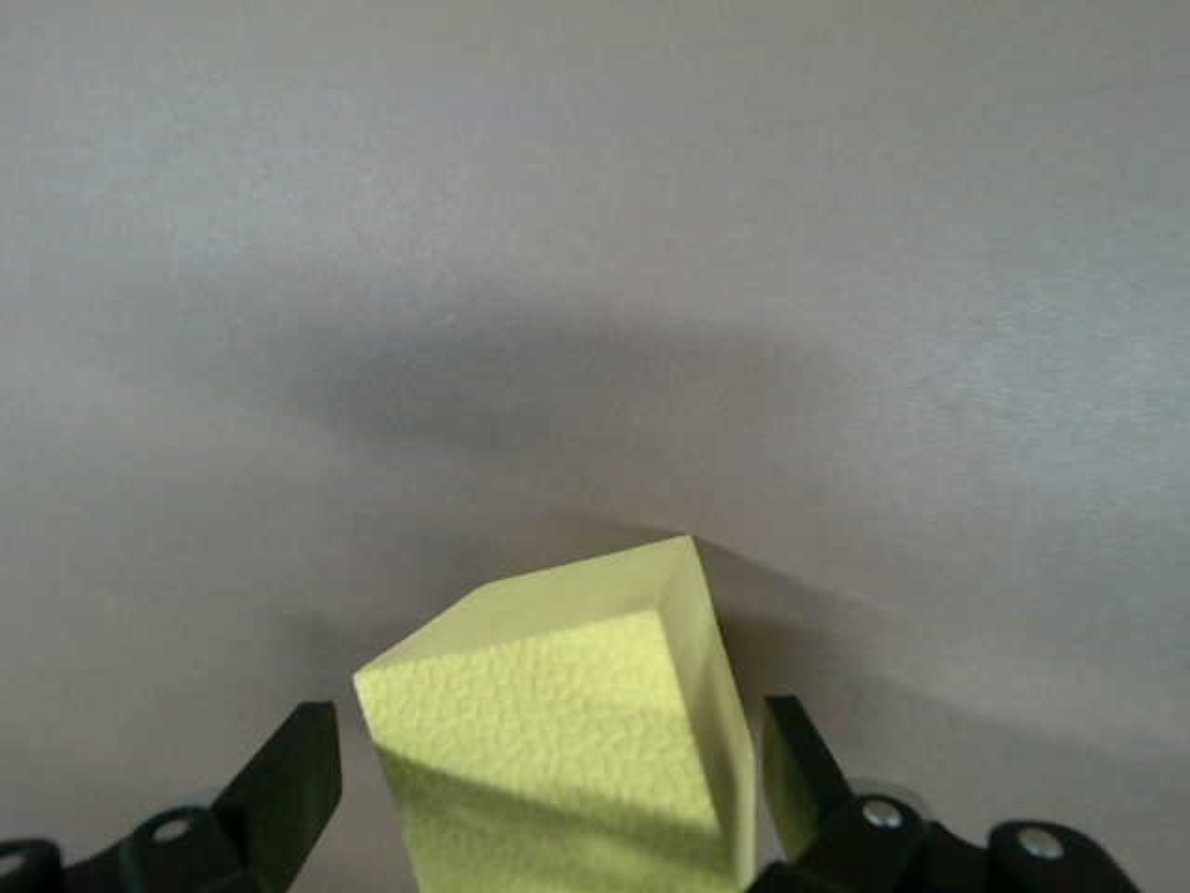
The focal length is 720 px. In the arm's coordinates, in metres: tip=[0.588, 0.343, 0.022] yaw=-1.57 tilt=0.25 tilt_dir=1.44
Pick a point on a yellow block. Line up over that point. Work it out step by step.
Yellow block: pixel (560, 730)
Going straight down, the gripper lands at: (551, 711)
Offset right in the picture ≈ 0.015 m
Offset up in the picture ≈ 0.016 m, ignoring height (the point only appears below the landing spot because of the viewpoint)
Picture right, in the arm's axes = (cos(yaw), sin(yaw)) = (cos(-1.57), sin(-1.57)) = (0.001, -1.000)
Picture up, in the arm's axes = (-sin(yaw), cos(yaw)) = (1.000, 0.001)
Move = offset right × picture right + offset up × picture up = 0.015 × (0.001, -1.000) + 0.016 × (1.000, 0.001) = (0.016, -0.015) m
New position = tip + move = (0.588, 0.343) + (0.016, -0.015) = (0.604, 0.328) m
Length of the move = √(0.016² + (-0.015)²) = 0.022 m
Lined up already (within 0.02 m)? 0.022 ≥ 0.02, so no
